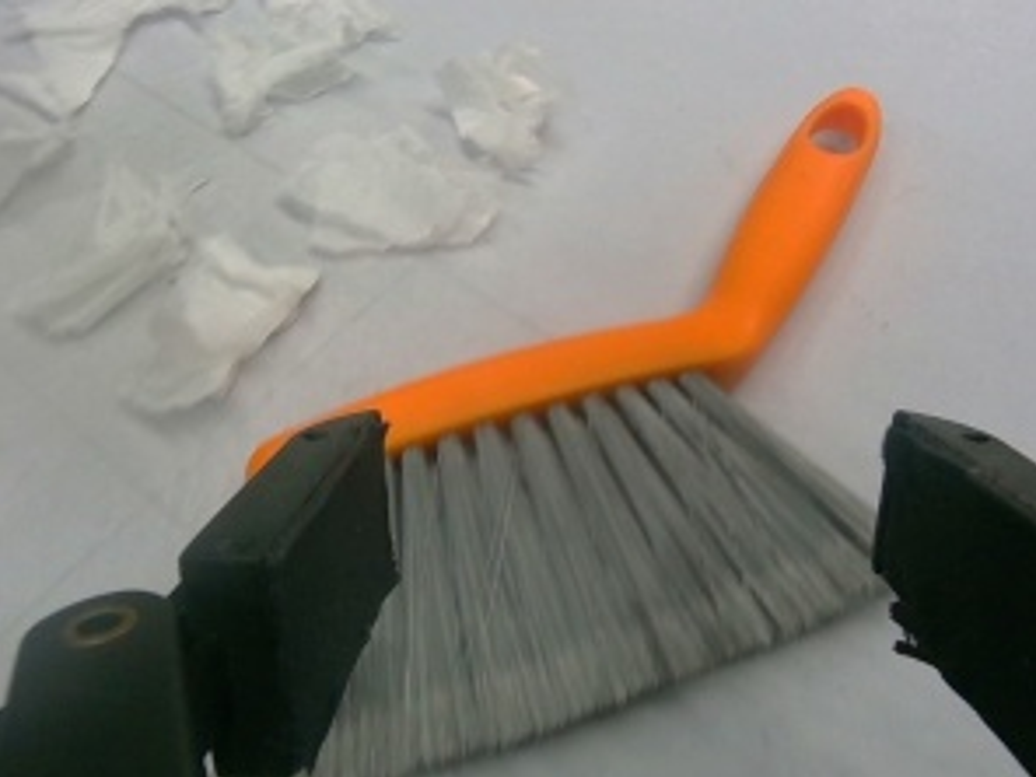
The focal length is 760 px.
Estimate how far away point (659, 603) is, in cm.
15.1
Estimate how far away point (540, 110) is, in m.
0.23
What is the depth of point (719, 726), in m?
0.15
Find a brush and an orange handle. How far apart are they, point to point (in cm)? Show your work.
Brush: at (631, 540), depth ≈ 15.7 cm
Orange handle: at (708, 341), depth ≈ 17.6 cm
Difference across the image ≈ 4.7 cm
Depth difference = 17.6 - 15.7 = 1.9 cm
Distance = √(difference across the image² + depth difference²) = √(4.7² + 1.9²) = 5.1 cm
